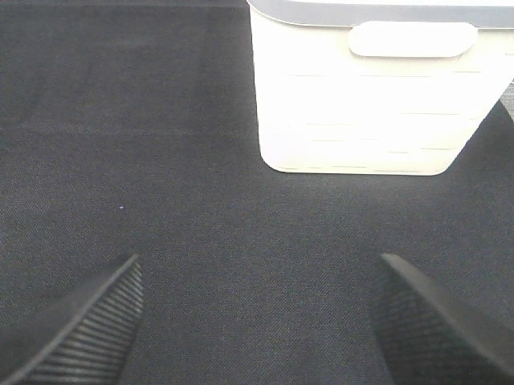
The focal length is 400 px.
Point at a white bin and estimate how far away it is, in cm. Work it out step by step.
Pixel: (362, 112)
Opposite edges: (255, 87), (506, 87)
Size in the image = 506 − 255 = 251 px
Real size ≈ 21.0 cm
Depth = focal length × real size / size in the image = 400 × 21.0 / 251 = 33.5 cm
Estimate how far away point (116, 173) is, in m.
0.452
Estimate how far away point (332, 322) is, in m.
0.350
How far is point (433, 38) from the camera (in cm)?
29.1
